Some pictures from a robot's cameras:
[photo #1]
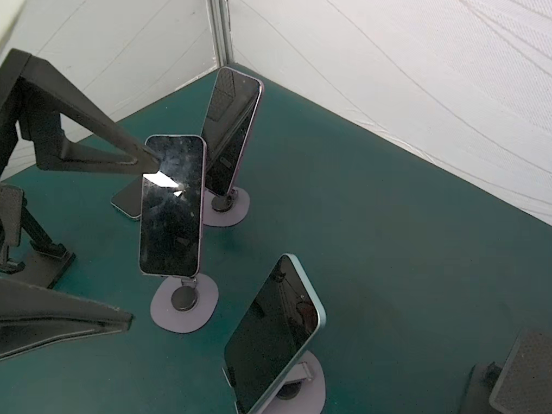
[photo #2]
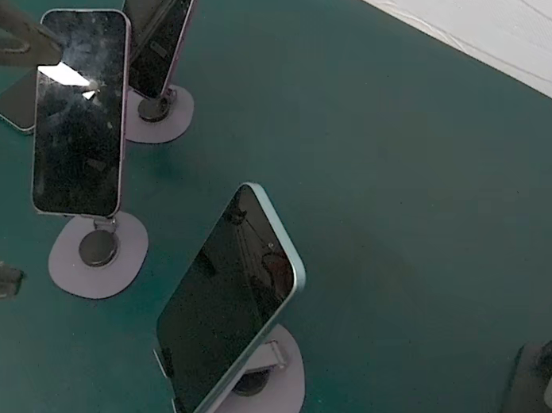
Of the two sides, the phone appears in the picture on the left.
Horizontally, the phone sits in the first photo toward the left.
